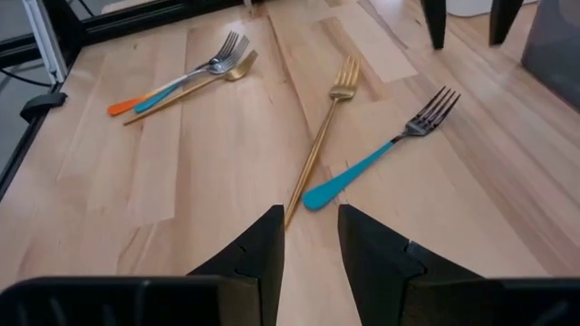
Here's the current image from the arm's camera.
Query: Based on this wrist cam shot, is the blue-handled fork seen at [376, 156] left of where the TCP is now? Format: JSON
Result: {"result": false}
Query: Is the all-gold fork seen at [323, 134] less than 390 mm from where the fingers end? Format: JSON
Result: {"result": true}
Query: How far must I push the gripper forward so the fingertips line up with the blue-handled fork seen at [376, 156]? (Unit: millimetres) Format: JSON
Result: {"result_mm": 148}
